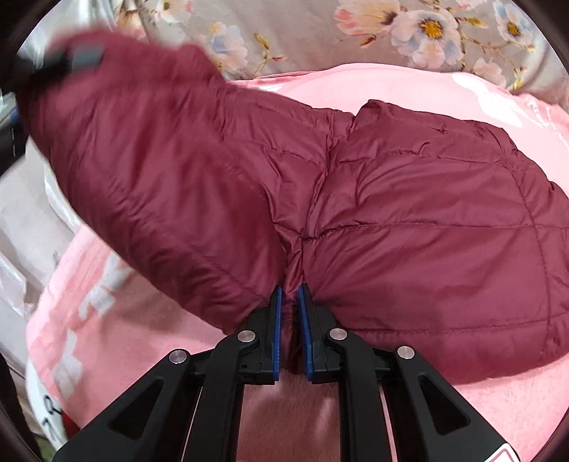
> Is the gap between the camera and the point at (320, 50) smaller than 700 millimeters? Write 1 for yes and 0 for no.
1
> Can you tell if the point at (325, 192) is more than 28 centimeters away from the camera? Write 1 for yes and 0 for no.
0
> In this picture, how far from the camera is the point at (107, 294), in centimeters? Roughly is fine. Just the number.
19
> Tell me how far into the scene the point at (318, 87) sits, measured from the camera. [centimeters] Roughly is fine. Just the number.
42
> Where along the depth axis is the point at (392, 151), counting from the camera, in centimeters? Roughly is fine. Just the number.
14
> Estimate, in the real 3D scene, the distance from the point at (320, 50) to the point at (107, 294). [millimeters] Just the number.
704
